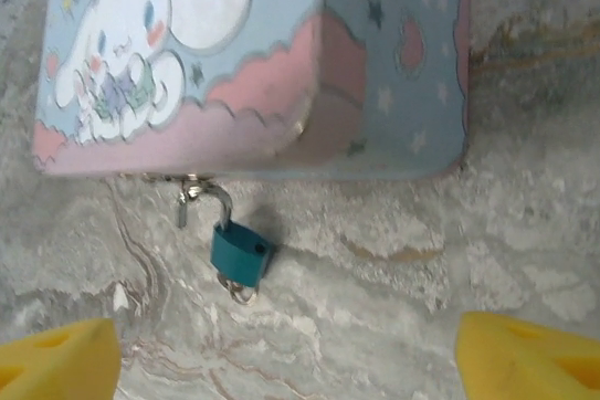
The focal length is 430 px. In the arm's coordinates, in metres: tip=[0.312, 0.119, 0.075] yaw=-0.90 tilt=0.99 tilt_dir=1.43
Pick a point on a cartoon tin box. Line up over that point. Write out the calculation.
Cartoon tin box: at (240, 42)
Spot straight below the gripper: (429, 311)
Error right in the picture ≈ 0.001 m
Error up in the picture ≈ 0.064 m
Picture right, in the arm's axes = (cos(yaw), sin(yaw)) = (cos(-0.90), sin(-0.90)) = (0.622, -0.783)
Picture up, in the arm's axes = (-sin(yaw), cos(yaw)) = (0.783, 0.622)
Move = error right × picture right + error up × picture up = 0.001 × (0.622, -0.783) + 0.064 × (0.783, 0.622) = (0.051, 0.039) m
Goal = tip + move = (0.312, 0.119) + (0.051, 0.039) = (0.363, 0.158) m
Distance to move = √(0.051² + 0.039²) = 0.064 m
Lined up before moving (within 0.02 m)? 0.064 ≥ 0.02, so no
